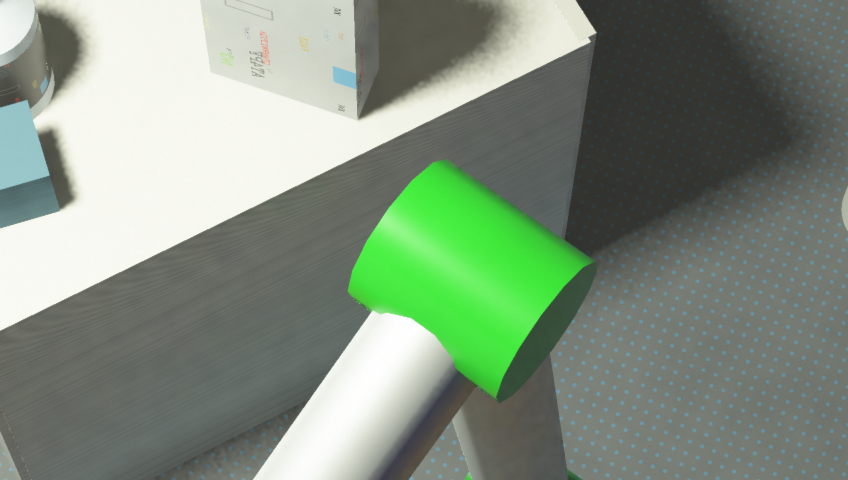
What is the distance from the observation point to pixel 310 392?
185.1 cm

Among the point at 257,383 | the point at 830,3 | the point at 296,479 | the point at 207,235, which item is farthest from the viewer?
the point at 830,3

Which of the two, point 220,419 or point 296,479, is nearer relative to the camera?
point 296,479

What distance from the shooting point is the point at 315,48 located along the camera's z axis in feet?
4.82

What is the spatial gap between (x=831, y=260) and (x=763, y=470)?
6.91 inches

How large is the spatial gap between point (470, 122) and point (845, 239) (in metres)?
0.45

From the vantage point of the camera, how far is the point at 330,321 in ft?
5.73

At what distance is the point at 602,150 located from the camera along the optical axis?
76.52 inches

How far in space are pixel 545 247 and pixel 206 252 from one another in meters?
0.48

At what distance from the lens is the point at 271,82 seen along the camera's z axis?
153.2cm

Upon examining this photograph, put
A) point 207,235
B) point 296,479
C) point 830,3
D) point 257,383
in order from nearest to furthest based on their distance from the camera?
point 296,479 < point 207,235 < point 257,383 < point 830,3

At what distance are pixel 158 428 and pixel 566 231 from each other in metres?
0.36

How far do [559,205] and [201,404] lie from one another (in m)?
0.28

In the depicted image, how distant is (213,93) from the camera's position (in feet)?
5.07

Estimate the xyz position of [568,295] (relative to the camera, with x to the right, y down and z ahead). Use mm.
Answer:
(63, 24, 1106)

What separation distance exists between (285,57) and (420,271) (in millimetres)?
426

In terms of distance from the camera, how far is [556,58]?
5.108 ft

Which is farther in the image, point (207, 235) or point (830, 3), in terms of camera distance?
point (830, 3)

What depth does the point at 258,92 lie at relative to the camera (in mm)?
1546

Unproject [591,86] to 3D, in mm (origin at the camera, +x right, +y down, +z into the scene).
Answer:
(129, -118, 1965)

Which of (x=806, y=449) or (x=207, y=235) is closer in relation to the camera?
(x=207, y=235)

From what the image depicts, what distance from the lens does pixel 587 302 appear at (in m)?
1.89

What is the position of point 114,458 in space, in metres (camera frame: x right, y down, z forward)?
(-0.214, 0.151, 1.761)
